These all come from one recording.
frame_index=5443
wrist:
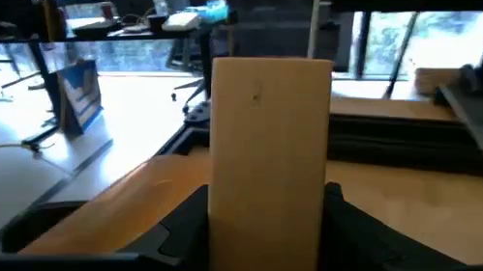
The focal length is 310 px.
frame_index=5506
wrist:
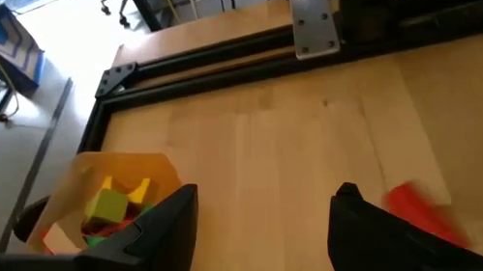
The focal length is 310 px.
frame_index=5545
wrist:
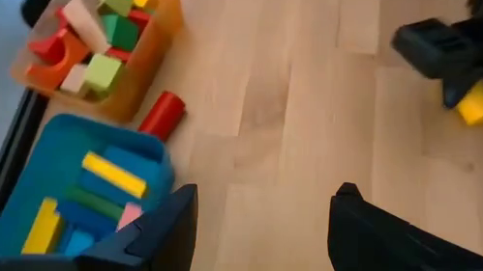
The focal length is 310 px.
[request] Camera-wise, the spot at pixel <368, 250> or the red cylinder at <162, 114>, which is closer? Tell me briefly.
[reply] Looks like the spot at pixel <368, 250>.
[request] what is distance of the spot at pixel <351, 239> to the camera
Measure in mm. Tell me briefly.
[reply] 82mm from the camera.
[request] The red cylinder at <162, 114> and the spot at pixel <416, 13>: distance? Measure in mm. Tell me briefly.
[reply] Close to 315mm.
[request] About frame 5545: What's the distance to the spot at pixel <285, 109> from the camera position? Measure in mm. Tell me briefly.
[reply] Around 349mm.
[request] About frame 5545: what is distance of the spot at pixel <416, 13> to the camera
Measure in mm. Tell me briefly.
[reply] 379mm from the camera.
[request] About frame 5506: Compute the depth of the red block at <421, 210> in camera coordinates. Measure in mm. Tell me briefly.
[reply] I'd say 260mm.
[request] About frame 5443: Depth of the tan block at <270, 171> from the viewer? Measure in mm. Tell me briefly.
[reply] I'd say 82mm.
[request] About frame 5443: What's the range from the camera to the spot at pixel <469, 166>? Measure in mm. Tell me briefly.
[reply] Its depth is about 286mm.
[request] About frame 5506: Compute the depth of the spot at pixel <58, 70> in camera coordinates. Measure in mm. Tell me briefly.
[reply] It's 2344mm away.
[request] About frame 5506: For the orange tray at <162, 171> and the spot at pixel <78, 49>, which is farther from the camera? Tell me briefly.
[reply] That's the spot at pixel <78, 49>.
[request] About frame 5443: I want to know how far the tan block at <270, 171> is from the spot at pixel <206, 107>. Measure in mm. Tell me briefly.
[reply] Around 329mm.
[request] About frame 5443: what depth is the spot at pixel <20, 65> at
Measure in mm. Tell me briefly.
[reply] Roughly 3391mm.
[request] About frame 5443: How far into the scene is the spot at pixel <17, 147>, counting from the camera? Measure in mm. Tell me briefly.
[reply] About 2202mm from the camera.
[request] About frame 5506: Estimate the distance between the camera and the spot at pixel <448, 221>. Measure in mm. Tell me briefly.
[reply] I'd say 254mm.
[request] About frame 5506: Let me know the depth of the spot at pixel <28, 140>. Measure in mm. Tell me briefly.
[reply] Estimated at 1949mm.
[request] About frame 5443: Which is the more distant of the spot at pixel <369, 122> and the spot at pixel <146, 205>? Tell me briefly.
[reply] The spot at pixel <369, 122> is deeper.
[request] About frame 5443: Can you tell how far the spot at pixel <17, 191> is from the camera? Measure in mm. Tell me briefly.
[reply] The depth is 1729mm.
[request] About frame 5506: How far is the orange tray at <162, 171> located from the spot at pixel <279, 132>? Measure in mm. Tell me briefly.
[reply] They're about 132mm apart.
